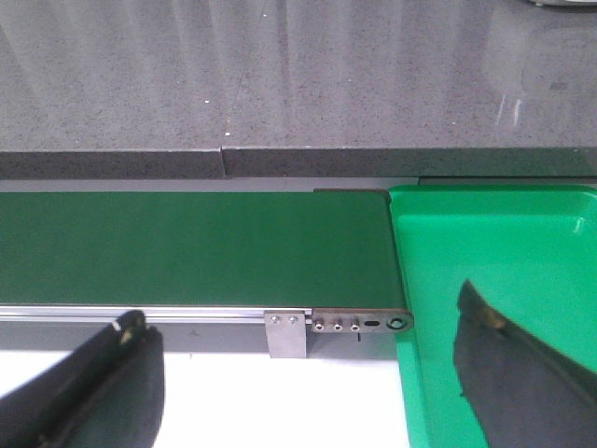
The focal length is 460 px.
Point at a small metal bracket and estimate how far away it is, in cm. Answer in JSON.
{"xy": [284, 326], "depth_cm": 38.2}
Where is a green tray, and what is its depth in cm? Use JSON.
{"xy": [523, 242], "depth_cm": 51.3}
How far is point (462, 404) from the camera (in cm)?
37.9
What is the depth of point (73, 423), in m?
0.077
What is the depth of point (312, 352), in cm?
42.0
